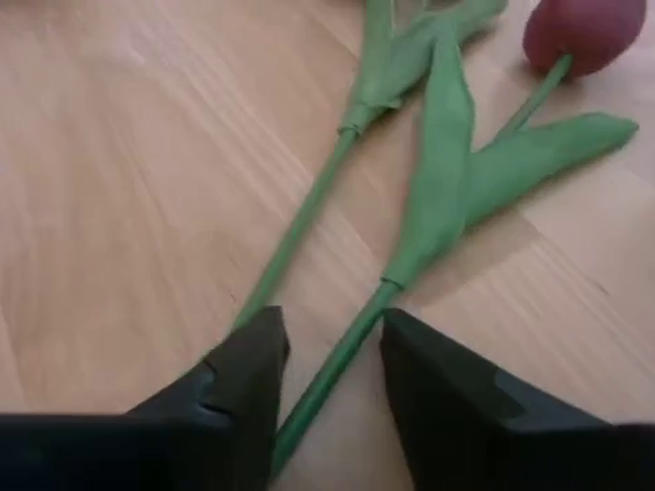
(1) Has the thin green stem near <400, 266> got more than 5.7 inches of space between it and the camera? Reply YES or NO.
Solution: NO
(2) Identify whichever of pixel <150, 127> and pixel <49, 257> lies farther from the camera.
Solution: pixel <150, 127>
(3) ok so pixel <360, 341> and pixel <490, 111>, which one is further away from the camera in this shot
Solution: pixel <490, 111>
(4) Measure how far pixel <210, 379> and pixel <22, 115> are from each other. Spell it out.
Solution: five inches
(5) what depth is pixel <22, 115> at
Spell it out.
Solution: five inches
